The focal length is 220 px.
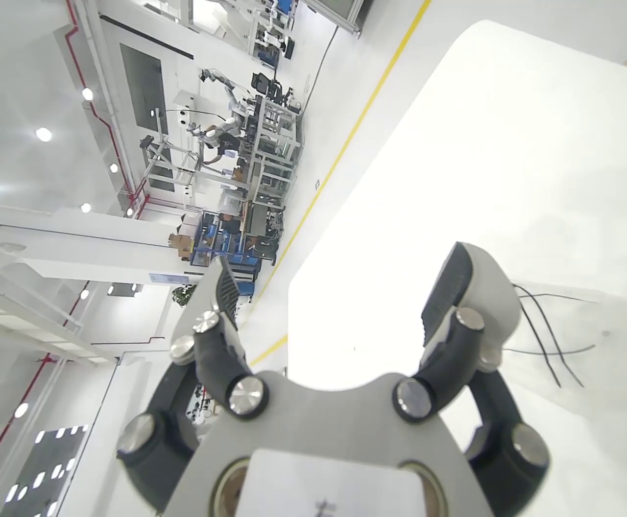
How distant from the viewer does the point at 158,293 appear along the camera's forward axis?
21.063 feet

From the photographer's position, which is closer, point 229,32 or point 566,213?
point 566,213

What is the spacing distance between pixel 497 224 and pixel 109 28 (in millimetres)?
8803

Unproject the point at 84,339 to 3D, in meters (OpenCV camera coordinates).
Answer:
(-6.316, 2.493, 5.559)

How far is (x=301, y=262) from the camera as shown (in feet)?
9.685

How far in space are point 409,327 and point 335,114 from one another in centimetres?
299.9

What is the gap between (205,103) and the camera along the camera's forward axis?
6.143m

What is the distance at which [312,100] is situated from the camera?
387.8 cm

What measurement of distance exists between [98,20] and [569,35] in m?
8.638

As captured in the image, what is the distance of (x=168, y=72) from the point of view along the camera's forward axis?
5.692 metres

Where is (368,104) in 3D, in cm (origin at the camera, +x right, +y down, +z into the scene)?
(33.8, -129.0, 203.2)

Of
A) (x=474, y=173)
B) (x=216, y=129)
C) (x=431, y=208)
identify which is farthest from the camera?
(x=216, y=129)

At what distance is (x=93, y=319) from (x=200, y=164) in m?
5.324

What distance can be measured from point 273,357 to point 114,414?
5220mm

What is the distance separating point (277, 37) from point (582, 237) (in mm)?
8152

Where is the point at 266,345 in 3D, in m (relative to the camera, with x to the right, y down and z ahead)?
(-1.152, 1.802, 3.779)

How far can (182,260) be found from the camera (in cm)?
526.4

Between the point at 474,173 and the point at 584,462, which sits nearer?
the point at 584,462

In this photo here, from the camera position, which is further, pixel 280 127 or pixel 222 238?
pixel 222 238

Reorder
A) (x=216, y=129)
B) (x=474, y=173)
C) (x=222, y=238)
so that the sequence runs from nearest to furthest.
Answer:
1. (x=474, y=173)
2. (x=216, y=129)
3. (x=222, y=238)

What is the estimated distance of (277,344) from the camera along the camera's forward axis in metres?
3.247

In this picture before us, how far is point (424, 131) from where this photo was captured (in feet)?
1.318

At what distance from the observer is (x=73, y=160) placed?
5.175 m
